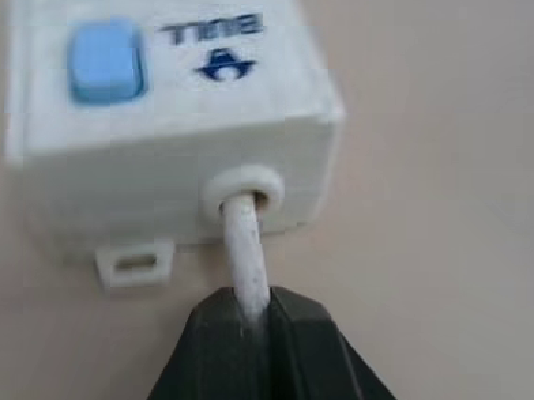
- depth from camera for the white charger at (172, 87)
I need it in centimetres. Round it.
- approx. 9 centimetres
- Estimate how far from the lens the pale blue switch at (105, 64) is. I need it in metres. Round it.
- approx. 0.09 metres
